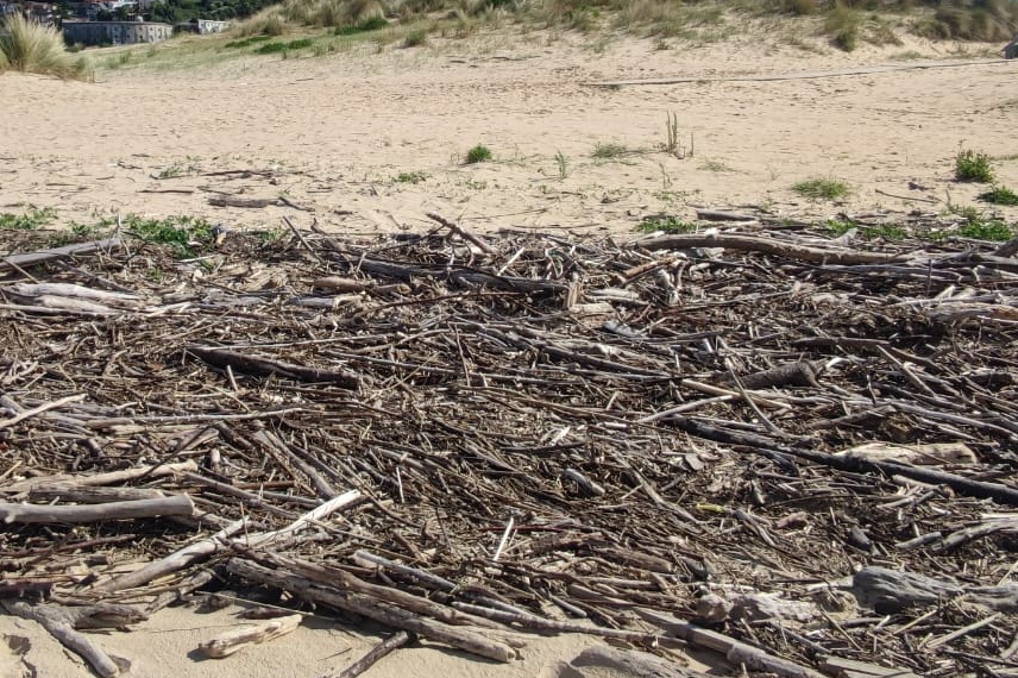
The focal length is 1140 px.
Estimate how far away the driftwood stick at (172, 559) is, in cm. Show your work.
Edges: (94, 592), (247, 523)
True size ≈ 40.4 cm
Apparent size = √((247 − 94)² + (592 − 523)²) = 168 px
Depth = focal length × true size / apparent size = 1140 × 40.4 / 168 = 274.1 cm
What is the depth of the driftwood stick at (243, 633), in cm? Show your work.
Edges: (199, 653), (302, 615)
True size ≈ 24.1 cm
Apparent size = √((302 − 199)² + (653 − 615)²) = 110 px
Depth = focal length × true size / apparent size = 1140 × 24.1 / 110 = 249.8 cm
